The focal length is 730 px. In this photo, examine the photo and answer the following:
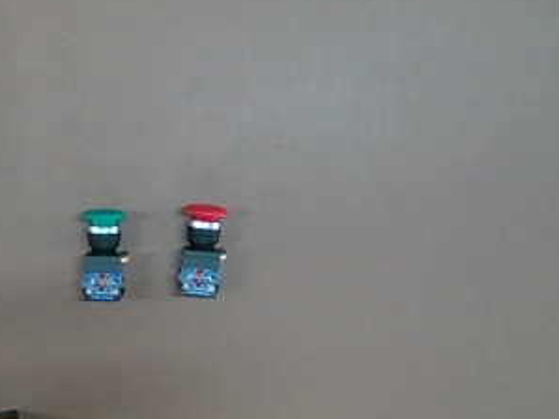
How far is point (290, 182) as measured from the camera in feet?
2.16

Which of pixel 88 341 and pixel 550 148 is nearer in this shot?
pixel 88 341

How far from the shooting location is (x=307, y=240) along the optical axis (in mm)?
663

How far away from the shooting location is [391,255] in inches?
26.54

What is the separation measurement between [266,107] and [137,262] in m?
0.18

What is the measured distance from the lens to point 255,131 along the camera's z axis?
2.139 feet

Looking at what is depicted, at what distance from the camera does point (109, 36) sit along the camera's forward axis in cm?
63.0

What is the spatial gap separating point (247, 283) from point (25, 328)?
0.682 feet

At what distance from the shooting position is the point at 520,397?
2.287 ft

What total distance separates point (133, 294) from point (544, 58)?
0.42 m

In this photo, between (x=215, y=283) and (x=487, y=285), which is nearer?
(x=215, y=283)

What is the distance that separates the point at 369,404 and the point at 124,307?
243mm

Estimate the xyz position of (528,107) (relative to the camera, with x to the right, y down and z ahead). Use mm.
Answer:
(216, -89, 682)

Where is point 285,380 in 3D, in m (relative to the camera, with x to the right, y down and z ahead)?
(0.004, 0.158, 0.667)

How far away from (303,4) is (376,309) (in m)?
0.28

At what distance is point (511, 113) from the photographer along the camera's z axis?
681 mm

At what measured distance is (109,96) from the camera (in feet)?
2.08

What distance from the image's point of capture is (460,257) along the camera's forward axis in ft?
2.24

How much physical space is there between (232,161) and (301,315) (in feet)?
0.50

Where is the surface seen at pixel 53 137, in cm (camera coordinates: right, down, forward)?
(-20.2, -6.5, 62.8)
